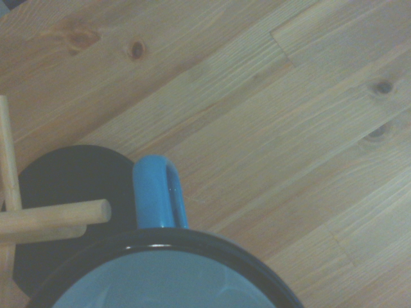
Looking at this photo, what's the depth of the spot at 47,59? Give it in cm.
41.2 cm
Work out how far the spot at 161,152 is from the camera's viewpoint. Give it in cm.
38.7 cm
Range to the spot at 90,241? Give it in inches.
14.4 in
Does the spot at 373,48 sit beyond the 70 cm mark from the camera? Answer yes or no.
no
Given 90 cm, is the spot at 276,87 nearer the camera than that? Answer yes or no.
yes
